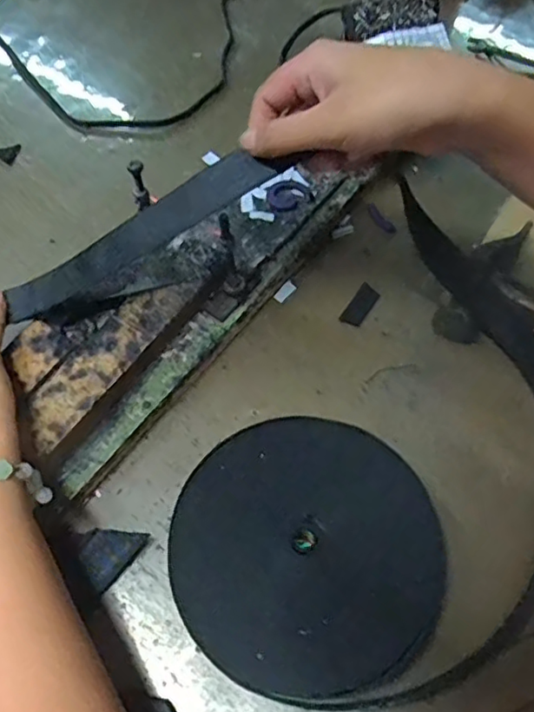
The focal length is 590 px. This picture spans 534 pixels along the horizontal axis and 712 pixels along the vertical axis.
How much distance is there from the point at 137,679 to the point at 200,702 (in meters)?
0.037

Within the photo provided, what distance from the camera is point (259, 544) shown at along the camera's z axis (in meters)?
0.344

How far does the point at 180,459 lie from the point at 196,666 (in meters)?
0.123

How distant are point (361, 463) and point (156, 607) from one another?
0.150 m

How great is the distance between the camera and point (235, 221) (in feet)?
1.563

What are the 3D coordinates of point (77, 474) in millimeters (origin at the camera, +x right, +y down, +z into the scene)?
(-119, 74, 371)

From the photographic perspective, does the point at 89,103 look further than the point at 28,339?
Yes

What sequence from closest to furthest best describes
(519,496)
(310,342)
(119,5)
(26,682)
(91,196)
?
(26,682)
(519,496)
(310,342)
(91,196)
(119,5)

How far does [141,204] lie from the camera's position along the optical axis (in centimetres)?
41.5

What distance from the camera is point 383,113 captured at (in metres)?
0.286

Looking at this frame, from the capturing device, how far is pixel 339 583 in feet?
1.097

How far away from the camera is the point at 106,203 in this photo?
0.518 m

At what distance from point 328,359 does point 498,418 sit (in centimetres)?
12.4

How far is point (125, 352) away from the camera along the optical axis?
38.9 centimetres

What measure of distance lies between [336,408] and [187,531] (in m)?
0.136

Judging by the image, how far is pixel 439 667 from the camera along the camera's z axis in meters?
0.336

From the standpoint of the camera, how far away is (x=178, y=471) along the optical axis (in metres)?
0.392

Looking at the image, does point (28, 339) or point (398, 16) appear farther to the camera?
point (398, 16)

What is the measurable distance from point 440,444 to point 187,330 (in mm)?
193

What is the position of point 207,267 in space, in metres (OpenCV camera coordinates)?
(-0.042, -0.063, 0.424)

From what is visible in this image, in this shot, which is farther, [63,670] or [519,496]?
[519,496]

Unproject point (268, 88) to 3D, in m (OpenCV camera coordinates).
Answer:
(0.001, -0.145, 0.318)

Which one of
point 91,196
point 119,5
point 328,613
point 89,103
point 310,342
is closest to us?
point 328,613
